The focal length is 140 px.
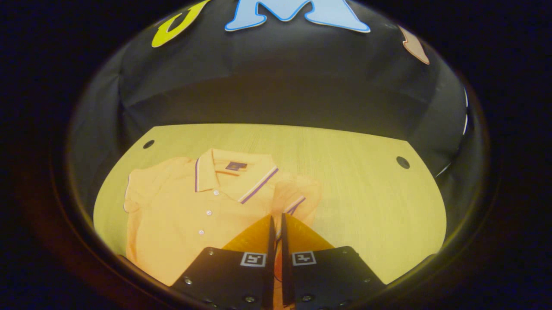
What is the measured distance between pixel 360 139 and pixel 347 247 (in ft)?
1.213

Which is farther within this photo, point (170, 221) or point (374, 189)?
point (374, 189)

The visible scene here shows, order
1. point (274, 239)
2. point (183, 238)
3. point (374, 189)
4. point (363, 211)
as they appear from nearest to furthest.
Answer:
point (274, 239)
point (183, 238)
point (363, 211)
point (374, 189)

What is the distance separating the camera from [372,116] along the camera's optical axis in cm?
31.3

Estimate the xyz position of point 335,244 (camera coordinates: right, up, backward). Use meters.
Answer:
(0.082, -0.135, -0.143)

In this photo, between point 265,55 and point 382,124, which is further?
point 382,124

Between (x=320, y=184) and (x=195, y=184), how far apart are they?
22.3cm

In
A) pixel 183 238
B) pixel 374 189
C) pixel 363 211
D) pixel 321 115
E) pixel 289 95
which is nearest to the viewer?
pixel 183 238

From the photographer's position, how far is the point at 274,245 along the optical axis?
8.6 cm

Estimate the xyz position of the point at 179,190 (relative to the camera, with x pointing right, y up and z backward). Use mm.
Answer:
(-173, -64, -196)

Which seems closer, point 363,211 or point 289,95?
point 363,211

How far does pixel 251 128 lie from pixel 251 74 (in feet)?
0.564

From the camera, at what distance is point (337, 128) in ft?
1.220

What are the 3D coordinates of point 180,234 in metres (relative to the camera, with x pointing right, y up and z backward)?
(-0.146, -0.130, -0.139)

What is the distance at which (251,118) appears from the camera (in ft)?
1.246

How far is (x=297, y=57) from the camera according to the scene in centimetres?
22.8

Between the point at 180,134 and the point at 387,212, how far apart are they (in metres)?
0.582

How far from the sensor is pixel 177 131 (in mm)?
378

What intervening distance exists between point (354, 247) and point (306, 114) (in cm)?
35.6

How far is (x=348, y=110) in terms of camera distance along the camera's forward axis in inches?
12.52

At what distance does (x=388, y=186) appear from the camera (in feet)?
0.711

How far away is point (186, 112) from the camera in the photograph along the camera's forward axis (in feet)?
1.212
